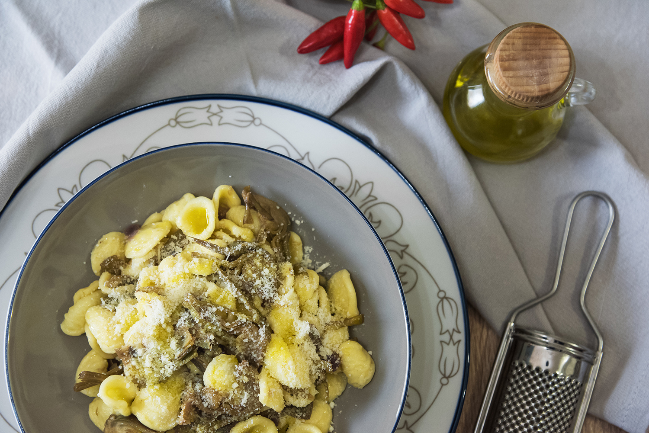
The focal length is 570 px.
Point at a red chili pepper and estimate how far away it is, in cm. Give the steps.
Location: (323, 36)
Opposite edges: (298, 52), (345, 19)
Size in the image = √((345 - 298)² + (52 - 19)²) = 57 px
Actual size ≈ 3.2 cm
Depth = focal length · actual size / size in the image = 570 · 3.2 / 57 = 32.0 cm
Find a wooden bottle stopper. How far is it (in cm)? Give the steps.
Location: (529, 65)
Opposite edges: (486, 52), (573, 78)
Size in the image = √((573 - 486)² + (78 - 52)²) = 91 px
Actual size ≈ 4.3 cm
Depth = focal length · actual size / size in the image = 570 · 4.3 / 91 = 26.9 cm
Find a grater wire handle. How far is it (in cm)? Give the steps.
Location: (590, 269)
Opposite edges: (508, 327), (599, 192)
Size in the image = √((599 - 508)² + (327 - 192)²) = 163 px
Actual size ≈ 9.2 cm
Depth = focal length · actual size / size in the image = 570 · 9.2 / 163 = 32.2 cm
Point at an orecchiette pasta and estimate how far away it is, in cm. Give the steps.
Location: (80, 313)
Opposite edges: (65, 333), (97, 290)
Size in the image = √((97 - 65)² + (333 - 290)²) = 54 px
Actual size ≈ 2.7 cm
Depth = focal length · actual size / size in the image = 570 · 2.7 / 54 = 28.5 cm
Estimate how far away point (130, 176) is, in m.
0.294
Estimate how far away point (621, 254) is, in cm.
32.6
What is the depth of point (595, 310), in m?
0.326
